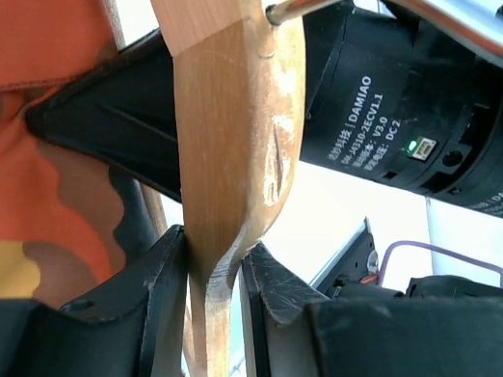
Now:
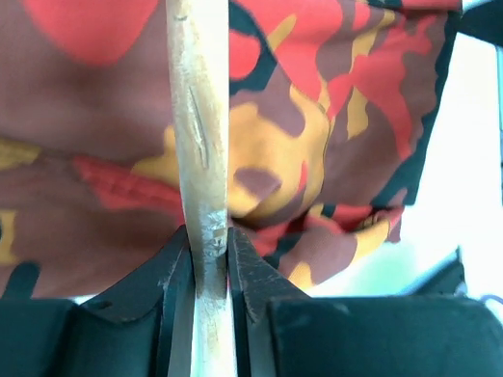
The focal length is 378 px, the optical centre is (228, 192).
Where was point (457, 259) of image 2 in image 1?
[365, 229]
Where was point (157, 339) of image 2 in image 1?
on the gripper
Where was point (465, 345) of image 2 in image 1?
on the gripper
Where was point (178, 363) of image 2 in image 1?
on the gripper
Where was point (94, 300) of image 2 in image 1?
on the gripper
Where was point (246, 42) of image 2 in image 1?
hidden
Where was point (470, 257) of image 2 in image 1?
[377, 225]
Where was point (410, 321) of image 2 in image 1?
on the gripper
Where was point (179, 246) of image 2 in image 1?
on the gripper
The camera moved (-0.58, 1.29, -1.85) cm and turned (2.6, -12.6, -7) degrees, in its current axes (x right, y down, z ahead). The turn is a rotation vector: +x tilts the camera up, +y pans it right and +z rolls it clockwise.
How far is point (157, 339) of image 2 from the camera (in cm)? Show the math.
In image 1: it moves with the camera, so can't triangulate
Depth by eye ≈ 6.2 cm
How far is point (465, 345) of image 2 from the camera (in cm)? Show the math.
In image 1: it moves with the camera, so can't triangulate
Depth by eye ≈ 3.1 cm
